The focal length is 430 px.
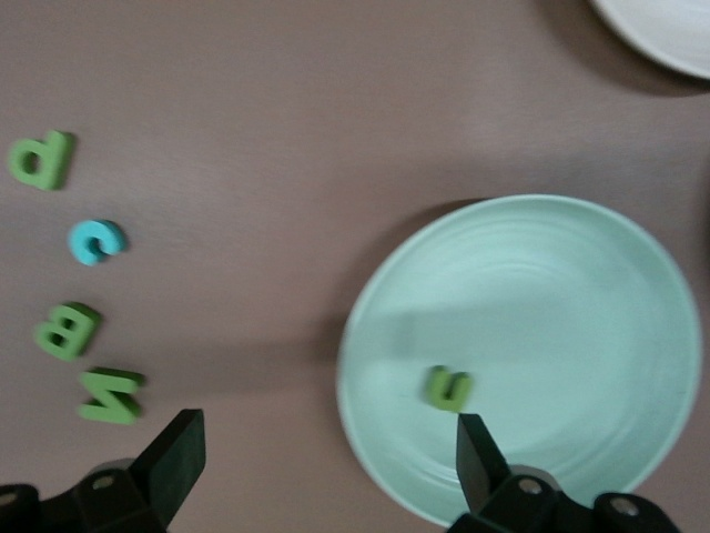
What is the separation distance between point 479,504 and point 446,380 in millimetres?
132

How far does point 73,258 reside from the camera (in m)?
0.24

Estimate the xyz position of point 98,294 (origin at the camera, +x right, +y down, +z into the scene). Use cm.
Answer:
(-14.9, 1.4, 24.4)

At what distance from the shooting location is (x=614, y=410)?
0.26m

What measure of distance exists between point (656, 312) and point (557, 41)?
157mm

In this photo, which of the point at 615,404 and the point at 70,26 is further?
the point at 615,404

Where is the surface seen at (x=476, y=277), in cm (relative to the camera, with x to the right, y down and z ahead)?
(6.7, 0.3, 24.3)

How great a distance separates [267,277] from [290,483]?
133 millimetres

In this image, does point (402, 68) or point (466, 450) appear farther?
point (402, 68)

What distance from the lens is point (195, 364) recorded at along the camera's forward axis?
25.3cm

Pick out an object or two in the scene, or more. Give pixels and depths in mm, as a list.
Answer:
- green letter (448, 388): 251 mm
- green plate (621, 322): 246 mm

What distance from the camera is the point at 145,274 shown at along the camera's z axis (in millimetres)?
243

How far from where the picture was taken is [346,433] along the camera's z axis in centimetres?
26.5

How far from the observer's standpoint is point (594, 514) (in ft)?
0.33

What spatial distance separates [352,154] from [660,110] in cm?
17.2

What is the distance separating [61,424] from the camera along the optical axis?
25.8cm

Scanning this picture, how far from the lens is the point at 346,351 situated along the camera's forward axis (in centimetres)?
22.5
